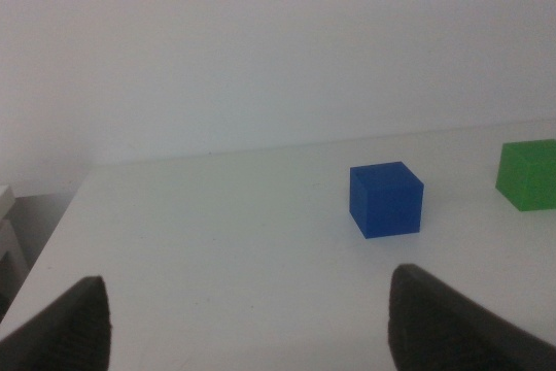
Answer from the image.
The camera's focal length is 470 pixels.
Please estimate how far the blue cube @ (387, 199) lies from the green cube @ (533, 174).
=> 5.7 inches
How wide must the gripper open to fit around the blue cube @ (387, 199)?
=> 2.7 inches
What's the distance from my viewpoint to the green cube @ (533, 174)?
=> 17.3 inches
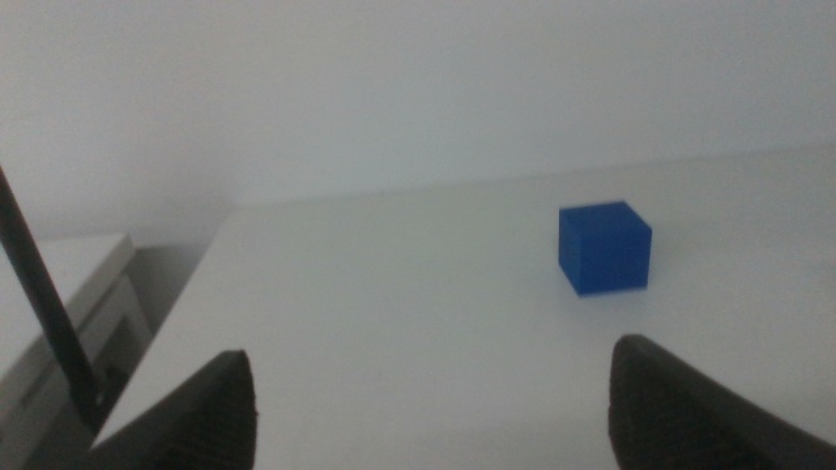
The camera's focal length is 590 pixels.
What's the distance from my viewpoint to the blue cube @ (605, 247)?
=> 16.6 inches
